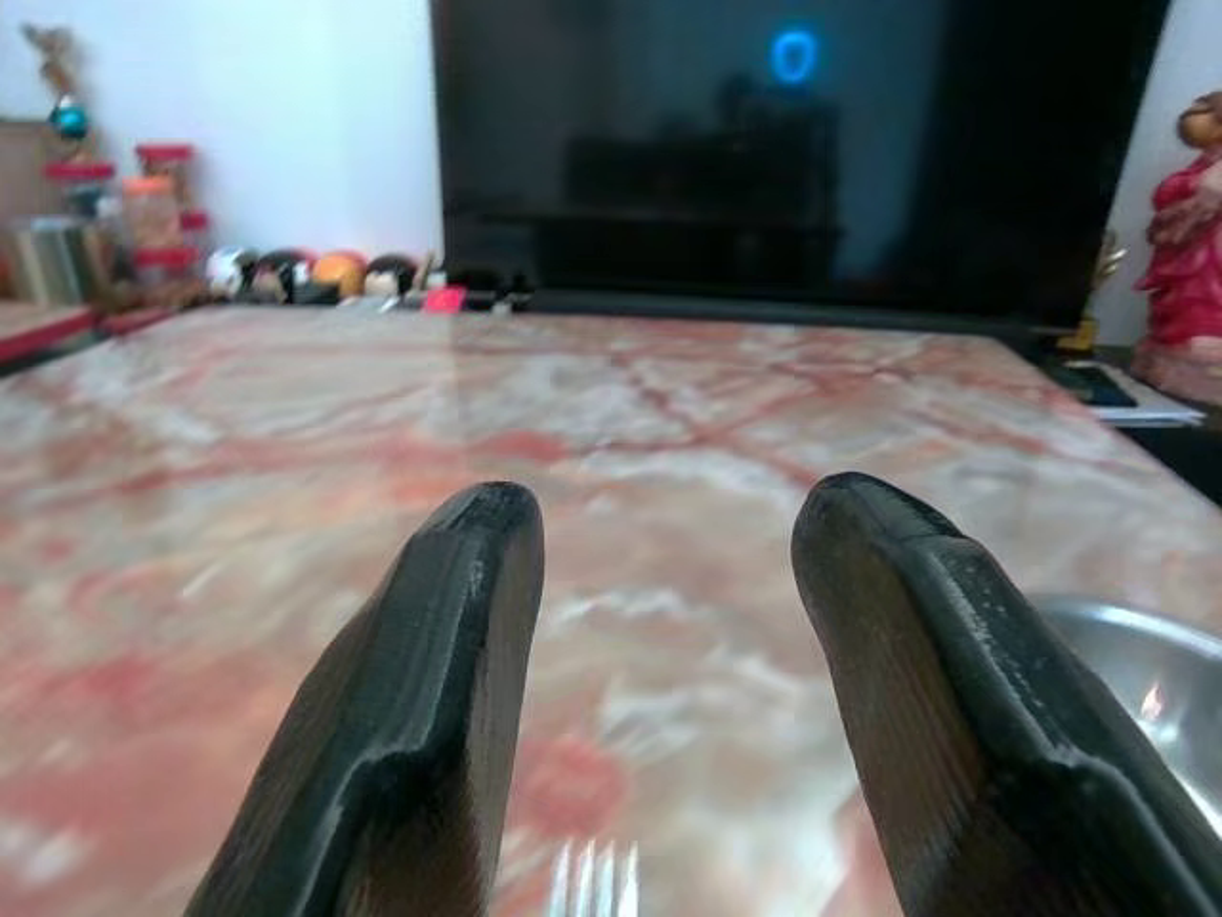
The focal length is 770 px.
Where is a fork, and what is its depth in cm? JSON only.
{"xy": [590, 883], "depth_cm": 22.1}
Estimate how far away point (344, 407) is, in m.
0.581
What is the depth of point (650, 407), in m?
0.589
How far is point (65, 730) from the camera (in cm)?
27.5
